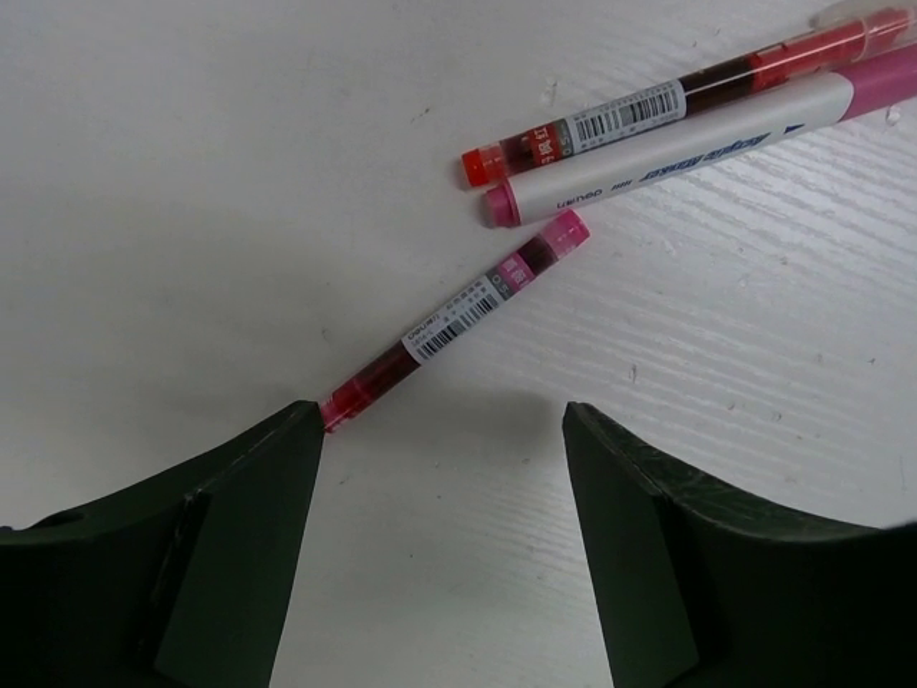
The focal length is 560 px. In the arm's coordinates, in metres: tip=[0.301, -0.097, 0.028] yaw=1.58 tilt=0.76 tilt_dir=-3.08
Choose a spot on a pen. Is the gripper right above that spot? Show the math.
Pen: pixel (517, 271)
Where the gripper would land: (445, 400)
Error right in the picture ≈ 0.020 m
Error up in the picture ≈ 0.037 m
Picture right, in the arm's axes = (cos(yaw), sin(yaw)) = (cos(1.58), sin(1.58)) = (-0.009, 1.000)
Picture up, in the arm's axes = (-sin(yaw), cos(yaw)) = (-1.000, -0.009)
Move = error right · picture right + error up · picture up = 0.020 · (-0.009, 1.000) + 0.037 · (-1.000, -0.009) = (-0.037, 0.020) m
Target = tip + move = (0.301, -0.097) + (-0.037, 0.020) = (0.264, -0.077) m
Distance to move = √((-0.037)² + 0.020²) = 0.042 m
Lined up (within 0.02 m)? 0.042 ≥ 0.02, so no
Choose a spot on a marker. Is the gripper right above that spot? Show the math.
Marker: pixel (826, 99)
Where the gripper would land: (445, 400)
Error right in the picture ≈ 0.097 m
Error up in the picture ≈ 0.079 m
Picture right, in the arm's axes = (cos(yaw), sin(yaw)) = (cos(1.58), sin(1.58)) = (-0.009, 1.000)
Picture up, in the arm's axes = (-sin(yaw), cos(yaw)) = (-1.000, -0.009)
Move = error right · picture right + error up · picture up = 0.097 · (-0.009, 1.000) + 0.079 · (-1.000, -0.009) = (-0.080, 0.096) m
Target = tip + move = (0.301, -0.097) + (-0.080, 0.096) = (0.221, -0.001) m
Distance to move = √((-0.080)² + 0.096²) = 0.125 m
Lined up (within 0.02 m)? 0.125 ≥ 0.02, so no
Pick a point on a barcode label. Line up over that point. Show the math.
Barcode label: pixel (656, 106)
Where the gripper would land: (445, 400)
Error right in the picture ≈ 0.056 m
Error up in the picture ≈ 0.078 m
Picture right, in the arm's axes = (cos(yaw), sin(yaw)) = (cos(1.58), sin(1.58)) = (-0.009, 1.000)
Picture up, in the arm's axes = (-sin(yaw), cos(yaw)) = (-1.000, -0.009)
Move = error right · picture right + error up · picture up = 0.056 · (-0.009, 1.000) + 0.078 · (-1.000, -0.009) = (-0.079, 0.055) m
Target = tip + move = (0.301, -0.097) + (-0.079, 0.055) = (0.222, -0.042) m
Distance to move = √((-0.079)² + 0.055²) = 0.096 m
Lined up before the move (within 0.02 m)? 0.096 ≥ 0.02, so no
